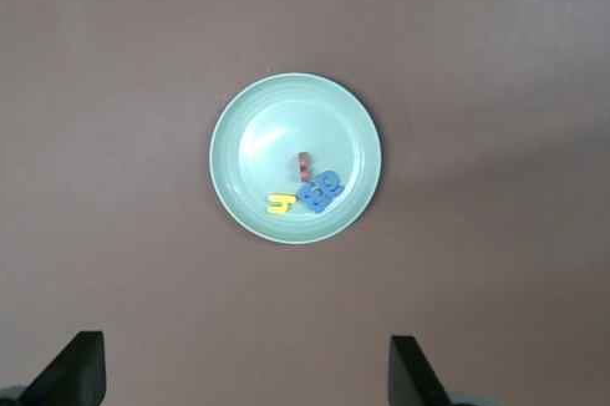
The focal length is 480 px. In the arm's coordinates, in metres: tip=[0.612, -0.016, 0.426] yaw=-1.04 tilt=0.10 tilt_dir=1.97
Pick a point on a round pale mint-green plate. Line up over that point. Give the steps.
Round pale mint-green plate: pixel (288, 115)
Where the gripper would land: (306, 202)
Gap right in the image ≈ -0.020 m
Gap up in the image ≈ 0.104 m
Image right, in the arm's axes = (cos(yaw), sin(yaw)) = (cos(-1.04), sin(-1.04)) = (0.506, -0.862)
Image up, in the arm's axes = (-sin(yaw), cos(yaw)) = (0.862, 0.506)
Move = gap right * image right + gap up * image up = -0.020 * (0.506, -0.862) + 0.104 * (0.862, 0.506) = (0.080, 0.070) m
Target = tip + move = (0.612, -0.016) + (0.080, 0.070) = (0.692, 0.054) m
Length of the move = sqrt(0.080^2 + 0.070^2) = 0.106 m
Lined up before the move (within 0.02 m)? 0.106 >= 0.02, so no
